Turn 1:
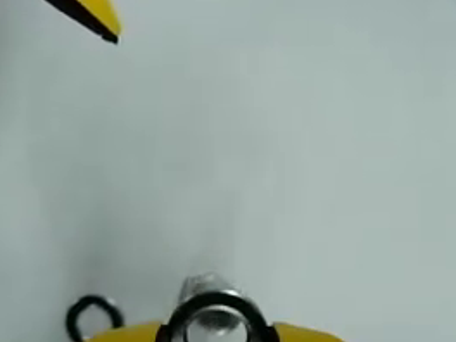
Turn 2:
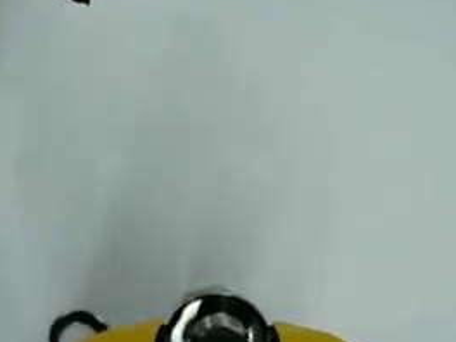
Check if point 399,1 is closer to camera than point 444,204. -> no
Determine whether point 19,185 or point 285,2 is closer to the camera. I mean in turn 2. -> Point 19,185, it seems.
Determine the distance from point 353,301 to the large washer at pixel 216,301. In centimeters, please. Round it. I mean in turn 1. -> Straight line: 13 cm.
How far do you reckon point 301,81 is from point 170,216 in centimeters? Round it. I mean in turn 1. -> roughly 13 cm
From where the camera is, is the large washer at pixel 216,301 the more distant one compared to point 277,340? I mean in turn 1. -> yes
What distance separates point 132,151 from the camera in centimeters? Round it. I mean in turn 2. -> It's roughly 19 cm from the lens.
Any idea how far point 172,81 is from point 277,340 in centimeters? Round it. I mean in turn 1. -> About 19 cm apart.
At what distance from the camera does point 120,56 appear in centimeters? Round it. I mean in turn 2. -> 20 cm from the camera.
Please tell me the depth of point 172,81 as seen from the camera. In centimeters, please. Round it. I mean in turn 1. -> 24 cm from the camera.
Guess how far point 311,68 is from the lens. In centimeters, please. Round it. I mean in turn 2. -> The camera is 21 cm from point 311,68.
